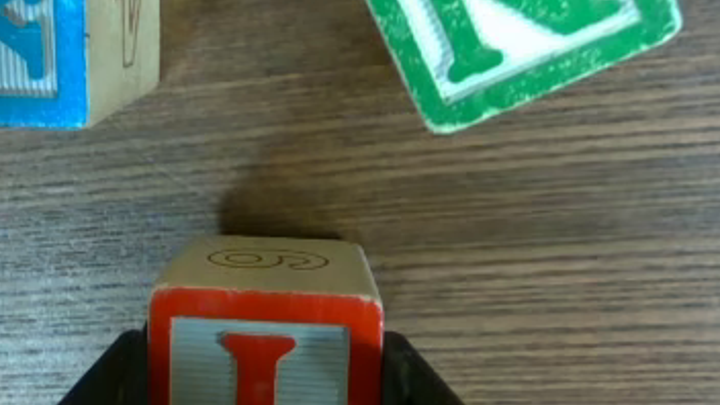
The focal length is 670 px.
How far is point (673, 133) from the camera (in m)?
0.10
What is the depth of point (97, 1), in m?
0.08
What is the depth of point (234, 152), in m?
0.12
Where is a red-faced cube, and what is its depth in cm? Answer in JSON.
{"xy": [266, 313], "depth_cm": 8.3}
